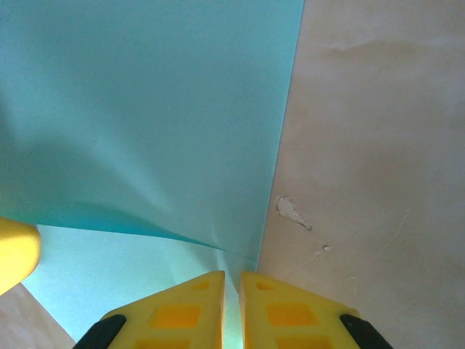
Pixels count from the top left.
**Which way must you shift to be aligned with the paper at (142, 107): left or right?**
left

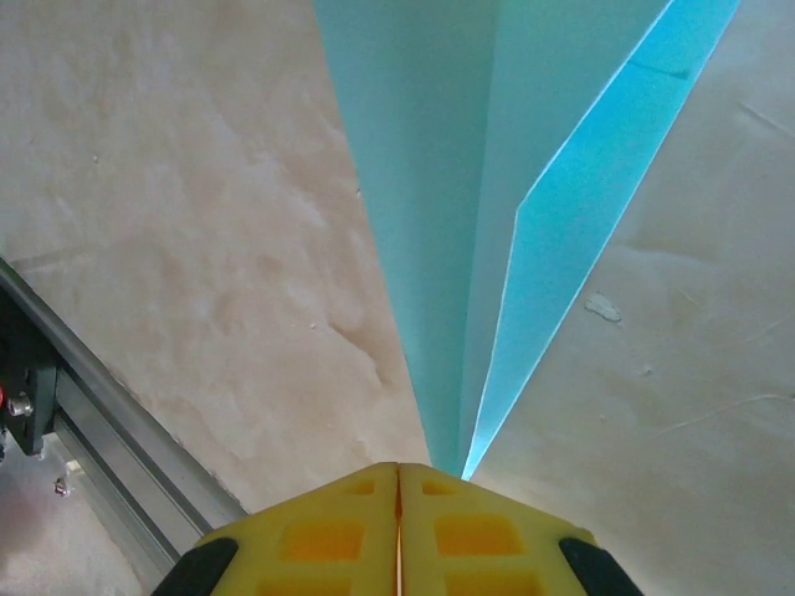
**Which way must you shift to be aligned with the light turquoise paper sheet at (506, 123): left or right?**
right

